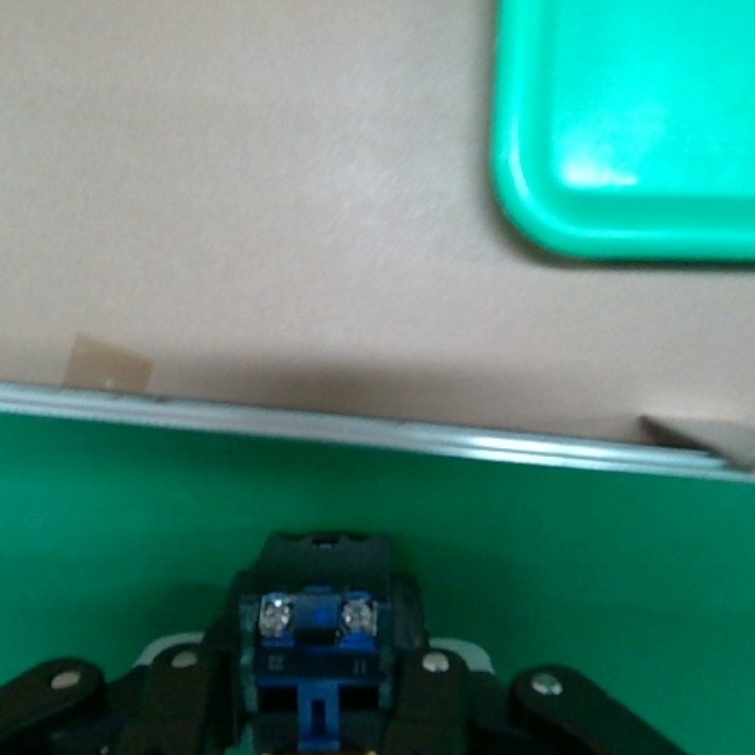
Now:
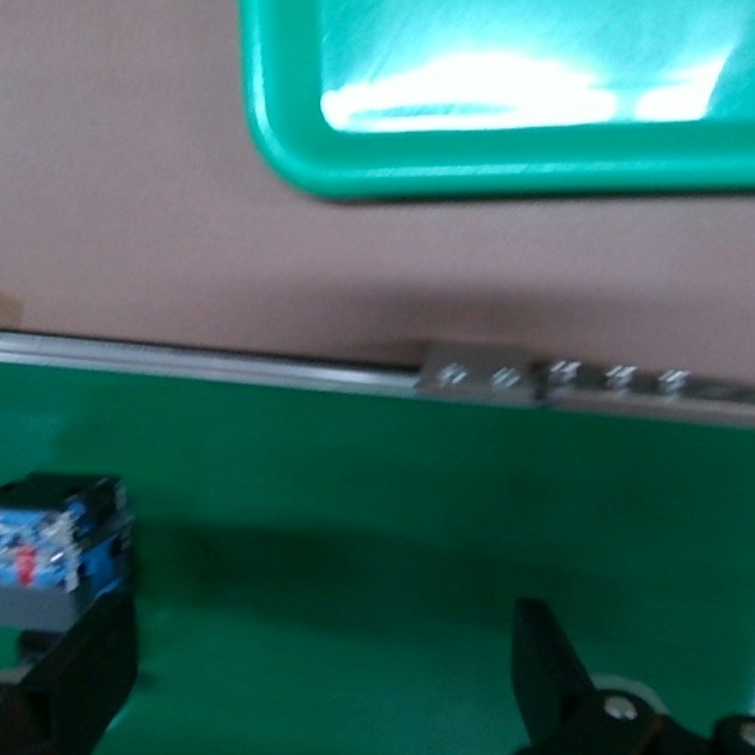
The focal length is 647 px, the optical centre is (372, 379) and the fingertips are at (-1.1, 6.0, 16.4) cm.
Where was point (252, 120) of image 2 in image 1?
[502, 170]
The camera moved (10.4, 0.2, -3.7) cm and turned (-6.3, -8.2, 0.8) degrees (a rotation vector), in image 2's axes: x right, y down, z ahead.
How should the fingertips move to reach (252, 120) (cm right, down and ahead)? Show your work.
In image 1: (502, 170)
Lens distortion: small
Without the rotation = (502, 170) rotated by (6.3, 8.2, -0.8) degrees = (606, 75)
Parallax in x = 606 - 252 = 354 px
Pixels from centre = 606 - 372 = 234 px
Depth = (focal length * move right - pixels from centre * move ahead) / parallax = (647 * 10.4 - 234 * (-3.7)) / 354 = (6728.8 - (-865.8)) / 354 = 7594.6 / 354 = 21.5 cm
Right of the camera = (x - centre x) * depth / focal length = (252 - 372) * 21.5 / 647 = -4.0 cm
Down from the camera = (y - centre y) * depth / focal length = (120 - 379) * 21.5 / 647 = -8.6 cm
Offset = (right, down, depth) - fingertips = (-4.0, -8.6, 21.5) - (-1.1, 6.0, 16.4) = (-2.9, -14.6, 5.1) cm
Would the fingertips close on that exact spot? no
